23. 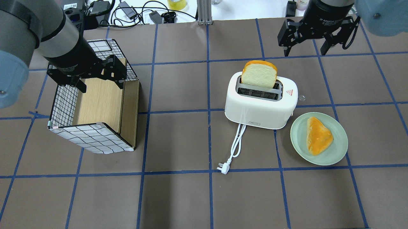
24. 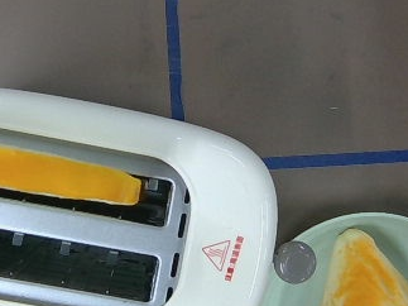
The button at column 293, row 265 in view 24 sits 33 cm from the camera.
